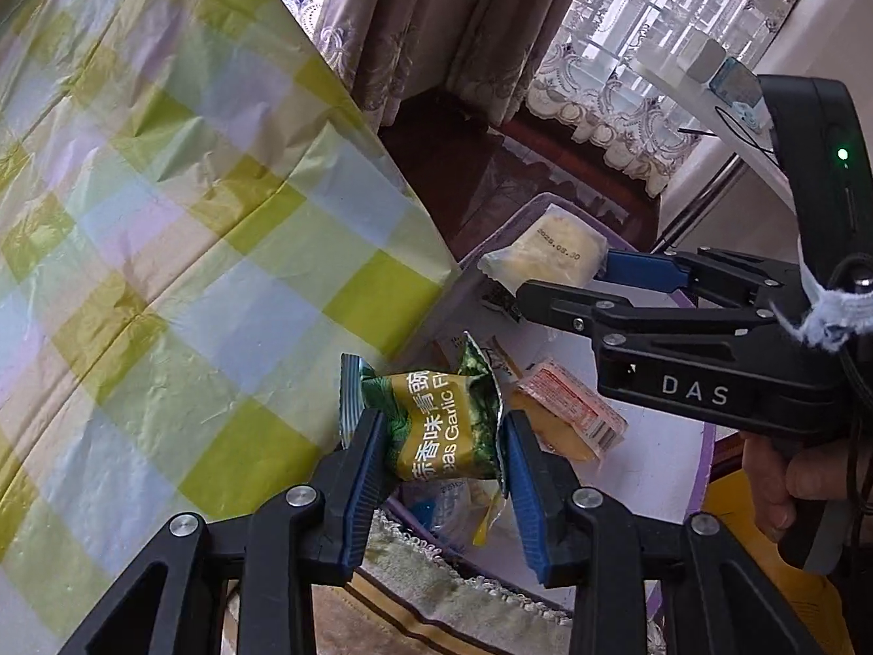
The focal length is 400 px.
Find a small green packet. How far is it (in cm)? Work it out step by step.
Position in the image: (443, 418)
Endpoints: (340, 407), (503, 407)
Span in the image = 503 - 340 = 163 px
Real span ≈ 5.3 cm
Distance from the camera = focal length * real span / span in the image = 400 * 5.3 / 163 = 13.0 cm
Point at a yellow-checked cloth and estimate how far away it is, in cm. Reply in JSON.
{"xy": [167, 217], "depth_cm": 19.6}
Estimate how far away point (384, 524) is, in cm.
17.2
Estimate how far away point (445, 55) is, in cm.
132.9
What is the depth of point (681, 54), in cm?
68.5
